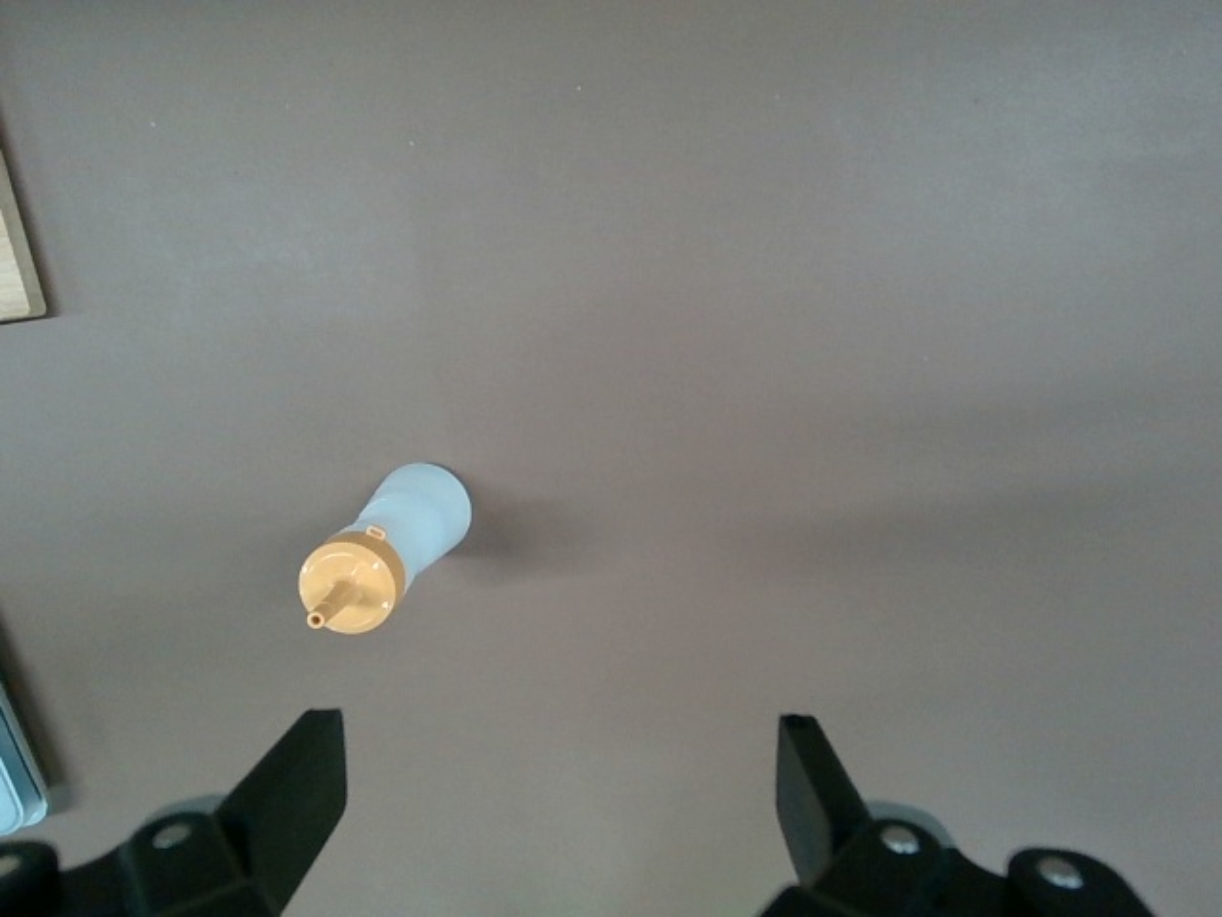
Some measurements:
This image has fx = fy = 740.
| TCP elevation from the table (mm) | 383 |
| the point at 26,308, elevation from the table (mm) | 16 |
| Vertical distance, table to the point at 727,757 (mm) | 0 |
